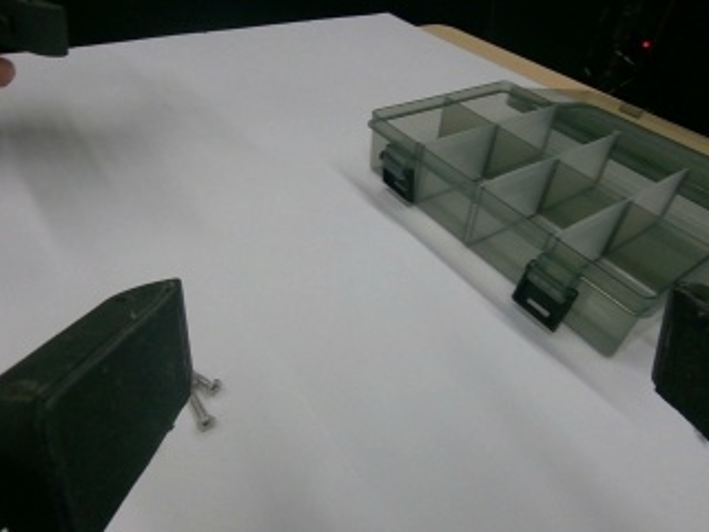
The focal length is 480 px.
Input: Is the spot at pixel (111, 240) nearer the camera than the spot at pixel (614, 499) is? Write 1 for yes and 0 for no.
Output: 0
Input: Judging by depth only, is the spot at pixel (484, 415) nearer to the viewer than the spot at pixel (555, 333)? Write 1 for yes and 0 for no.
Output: 1
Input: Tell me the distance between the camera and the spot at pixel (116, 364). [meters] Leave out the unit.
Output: 0.067
